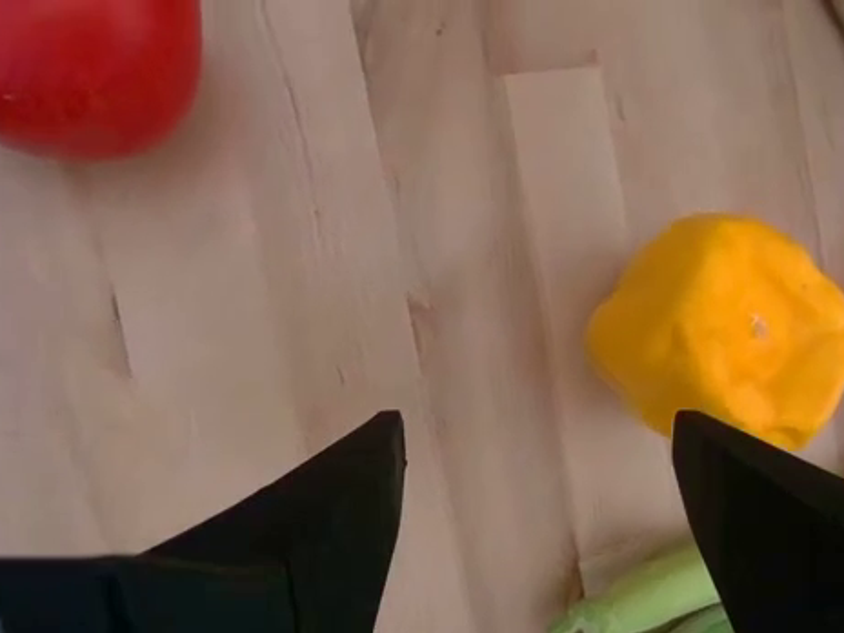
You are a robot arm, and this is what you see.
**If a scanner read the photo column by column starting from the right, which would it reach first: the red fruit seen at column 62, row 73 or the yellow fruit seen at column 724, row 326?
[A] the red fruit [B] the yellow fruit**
B

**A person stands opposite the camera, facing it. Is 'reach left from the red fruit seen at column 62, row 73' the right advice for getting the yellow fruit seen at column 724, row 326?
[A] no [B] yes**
B

